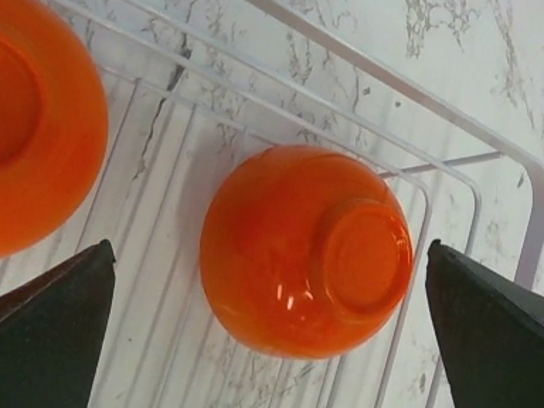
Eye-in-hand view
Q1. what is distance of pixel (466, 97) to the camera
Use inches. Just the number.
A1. 15.5

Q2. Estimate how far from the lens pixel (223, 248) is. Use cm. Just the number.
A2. 25.1

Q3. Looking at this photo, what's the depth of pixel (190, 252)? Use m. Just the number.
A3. 0.291

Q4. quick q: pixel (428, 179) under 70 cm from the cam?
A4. yes

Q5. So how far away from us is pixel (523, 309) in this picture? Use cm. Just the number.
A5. 9.8

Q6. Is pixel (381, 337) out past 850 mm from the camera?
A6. no

